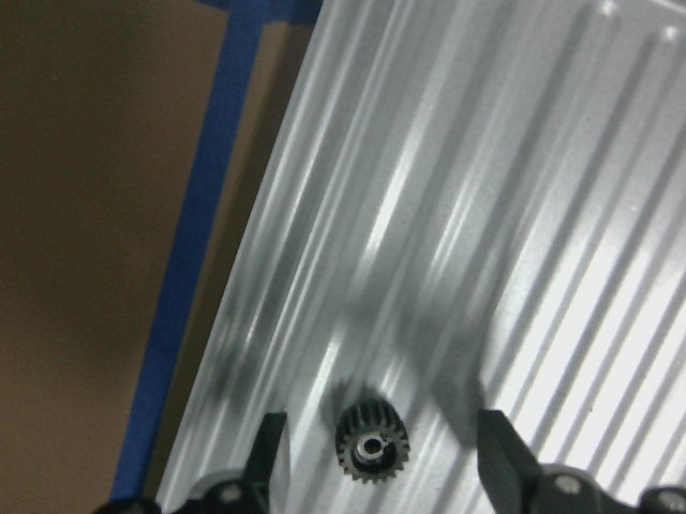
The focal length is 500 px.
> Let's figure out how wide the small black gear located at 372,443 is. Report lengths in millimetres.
21
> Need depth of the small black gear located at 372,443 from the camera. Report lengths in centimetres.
15.1
